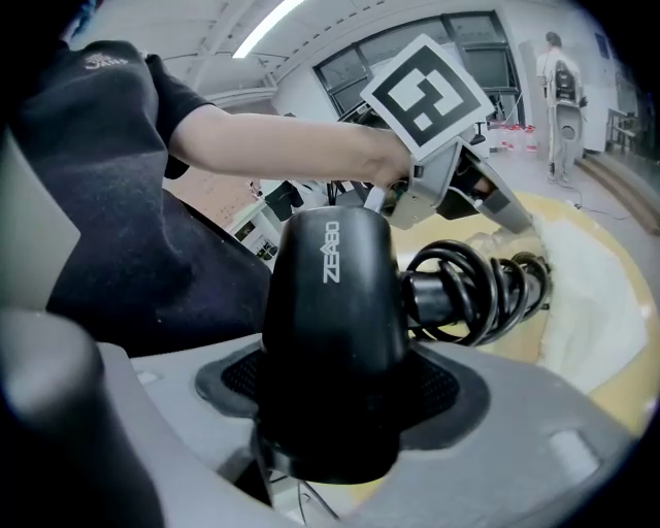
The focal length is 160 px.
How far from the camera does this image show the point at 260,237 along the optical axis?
2.39m

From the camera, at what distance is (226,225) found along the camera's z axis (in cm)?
210.9

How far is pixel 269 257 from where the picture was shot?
92.38 inches

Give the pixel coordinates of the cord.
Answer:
(474, 294)

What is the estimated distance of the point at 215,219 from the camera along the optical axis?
1998mm
